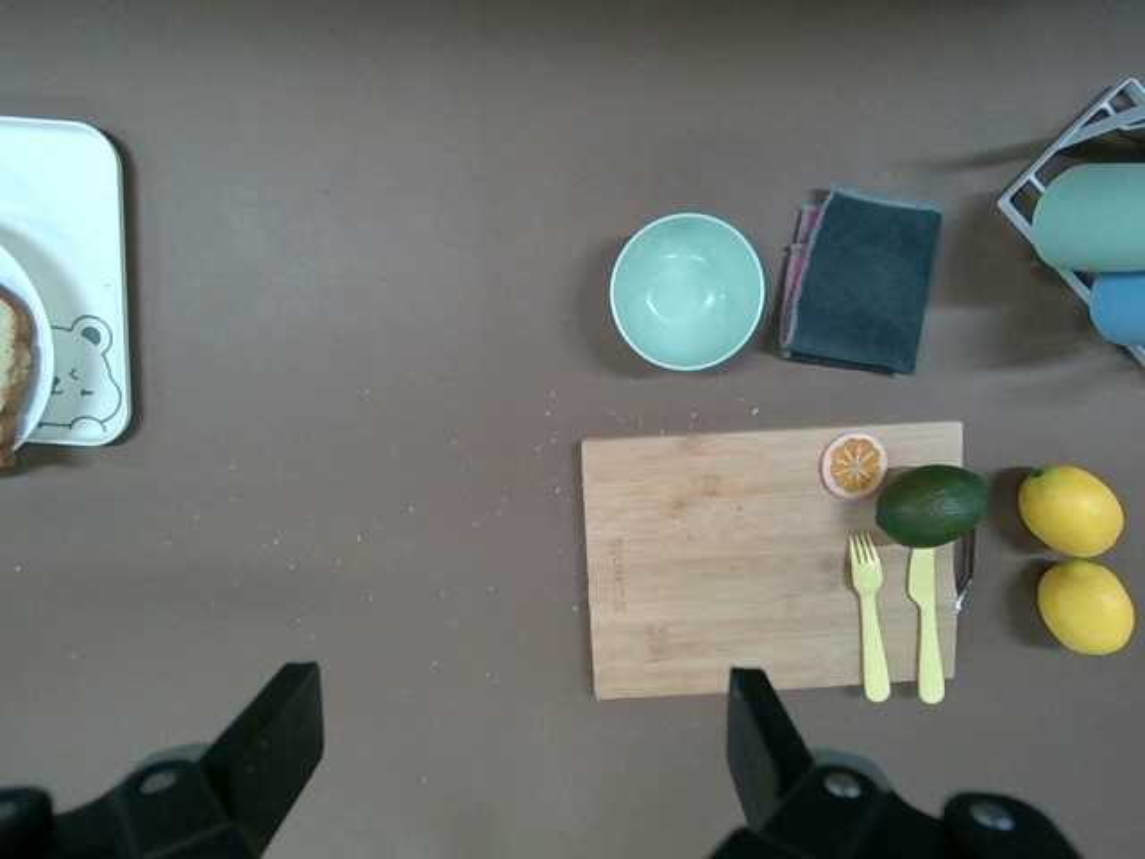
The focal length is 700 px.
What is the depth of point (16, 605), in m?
0.63
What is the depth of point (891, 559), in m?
0.60
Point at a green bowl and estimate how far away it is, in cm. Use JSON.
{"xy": [689, 287], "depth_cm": 57.1}
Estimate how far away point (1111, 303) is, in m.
0.52
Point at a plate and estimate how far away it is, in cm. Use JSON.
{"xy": [13, 276], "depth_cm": 56.4}
